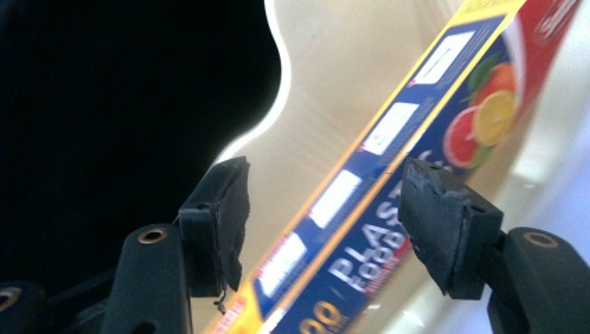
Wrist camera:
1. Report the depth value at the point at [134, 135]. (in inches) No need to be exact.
9 inches
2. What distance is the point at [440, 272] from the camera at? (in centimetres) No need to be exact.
8 centimetres
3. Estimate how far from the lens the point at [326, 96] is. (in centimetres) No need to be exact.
23 centimetres
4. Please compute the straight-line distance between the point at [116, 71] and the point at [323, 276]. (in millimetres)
211 millimetres
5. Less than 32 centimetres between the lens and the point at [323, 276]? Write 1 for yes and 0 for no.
1
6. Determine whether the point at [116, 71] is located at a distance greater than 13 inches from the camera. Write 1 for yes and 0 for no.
0
